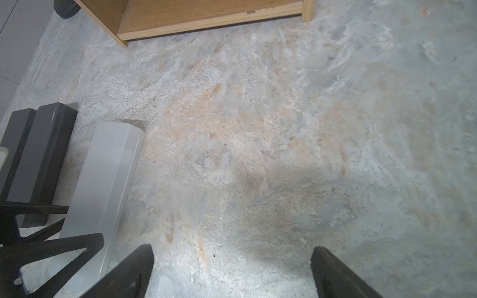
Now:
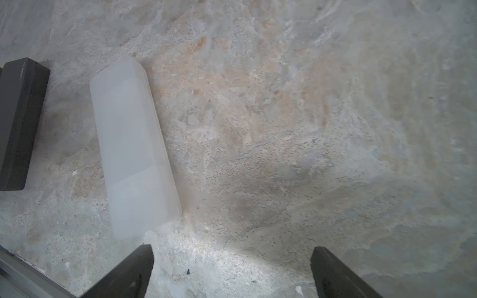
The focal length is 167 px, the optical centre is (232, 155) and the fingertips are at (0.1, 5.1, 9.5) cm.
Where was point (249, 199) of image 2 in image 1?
[268, 249]
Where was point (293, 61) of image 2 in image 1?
[307, 108]
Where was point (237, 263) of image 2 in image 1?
out of view
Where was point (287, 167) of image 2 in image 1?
[306, 216]
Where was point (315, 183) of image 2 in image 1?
[338, 235]
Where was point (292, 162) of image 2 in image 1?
[312, 211]
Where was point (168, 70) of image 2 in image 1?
[185, 114]
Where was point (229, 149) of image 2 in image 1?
[245, 194]
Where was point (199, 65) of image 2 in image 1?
[214, 109]
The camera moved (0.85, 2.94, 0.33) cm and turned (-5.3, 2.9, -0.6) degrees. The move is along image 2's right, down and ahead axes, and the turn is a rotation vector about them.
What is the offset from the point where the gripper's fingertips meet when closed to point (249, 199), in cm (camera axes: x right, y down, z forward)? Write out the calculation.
In image 1: (268, 249)
Lens distortion: small, but non-square pixels can throw off triangulation
Depth: about 16.8 cm
Right of the camera: about 1.7 cm
Down from the camera: about 4.1 cm
From the fingertips = (right, down, depth) - fingertips = (1.7, 4.1, 16.8) - (0.1, 5.1, 9.5) = (1.6, -1.0, 7.3) cm
Would the fingertips close on that exact spot? no
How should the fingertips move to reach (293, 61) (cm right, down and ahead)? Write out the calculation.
In image 1: (307, 108)
Lens distortion: small, but non-square pixels can throw off triangulation
Depth: about 17.8 cm
Right of the camera: about 6.5 cm
Down from the camera: about -9.3 cm
From the fingertips = (right, down, depth) - fingertips = (6.5, -9.3, 17.8) - (0.1, 5.1, 9.5) = (6.4, -14.4, 8.3) cm
Would the fingertips close on that exact spot? no
